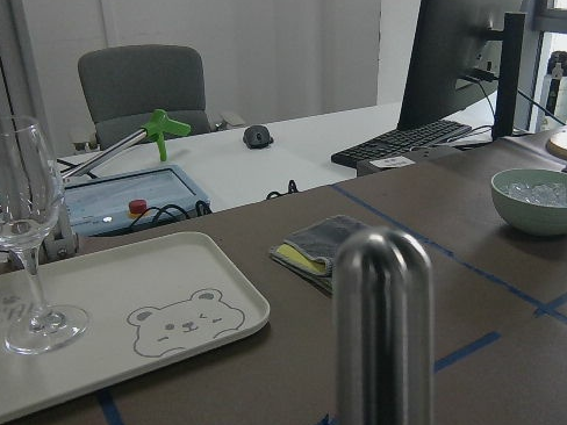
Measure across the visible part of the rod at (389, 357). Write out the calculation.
Actual span ≈ 1.9 cm
Endpoints: (337, 357), (431, 357)
Apparent span = 431 - 337 = 94 px
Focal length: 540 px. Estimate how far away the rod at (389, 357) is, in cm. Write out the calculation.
Depth = focal length · actual span / apparent span = 540 · 1.9 / 94 = 10.9 cm
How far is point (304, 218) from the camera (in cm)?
73.6
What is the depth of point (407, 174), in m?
0.897
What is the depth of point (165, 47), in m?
2.097
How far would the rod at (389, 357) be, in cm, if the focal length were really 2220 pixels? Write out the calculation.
Depth = focal length · actual span / apparent span = 2220 · 1.9 / 94 = 44.9 cm
